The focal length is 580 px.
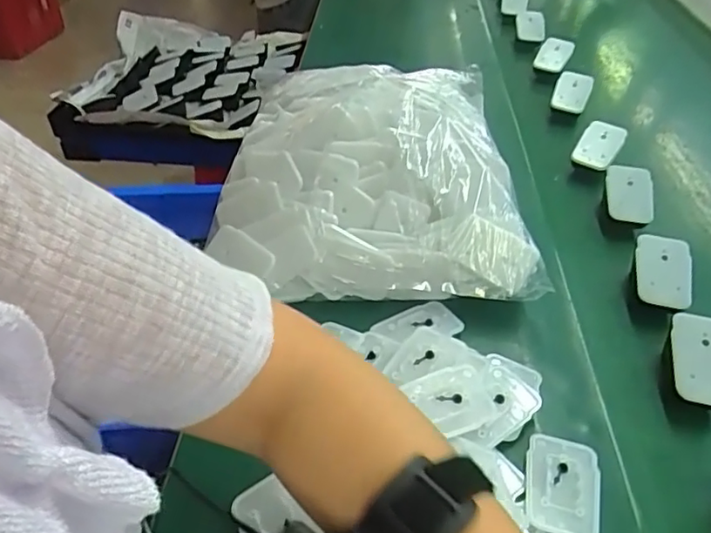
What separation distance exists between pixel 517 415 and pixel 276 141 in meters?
0.321

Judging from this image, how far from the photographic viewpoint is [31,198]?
0.200m

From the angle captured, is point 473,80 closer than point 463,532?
No

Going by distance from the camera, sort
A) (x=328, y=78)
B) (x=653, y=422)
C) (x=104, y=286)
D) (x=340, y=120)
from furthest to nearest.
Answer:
(x=328, y=78) → (x=340, y=120) → (x=653, y=422) → (x=104, y=286)

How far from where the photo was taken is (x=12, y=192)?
194mm

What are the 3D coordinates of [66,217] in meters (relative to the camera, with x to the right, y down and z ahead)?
(-0.104, -0.018, 0.209)

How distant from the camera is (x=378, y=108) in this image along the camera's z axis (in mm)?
533

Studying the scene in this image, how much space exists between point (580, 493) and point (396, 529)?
17.3 cm

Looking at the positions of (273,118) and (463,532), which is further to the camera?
(273,118)

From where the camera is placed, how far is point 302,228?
0.486 m

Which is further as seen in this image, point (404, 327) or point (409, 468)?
point (404, 327)

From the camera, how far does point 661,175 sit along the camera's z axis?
2.025ft

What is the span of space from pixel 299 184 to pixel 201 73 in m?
0.680

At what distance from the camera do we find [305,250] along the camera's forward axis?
1.608 feet

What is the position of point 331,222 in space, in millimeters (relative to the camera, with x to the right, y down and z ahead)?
(-20, -36, 483)

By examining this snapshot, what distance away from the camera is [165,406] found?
247mm

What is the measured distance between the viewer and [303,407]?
27.7 cm

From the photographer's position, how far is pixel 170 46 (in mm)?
1193

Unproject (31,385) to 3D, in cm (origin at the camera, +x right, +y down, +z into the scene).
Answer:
(-10.8, 4.0, 19.5)

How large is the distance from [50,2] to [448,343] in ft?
7.044

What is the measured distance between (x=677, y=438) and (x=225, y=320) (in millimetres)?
333

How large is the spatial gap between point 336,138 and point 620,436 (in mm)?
334

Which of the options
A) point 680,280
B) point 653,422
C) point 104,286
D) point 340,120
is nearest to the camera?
point 104,286
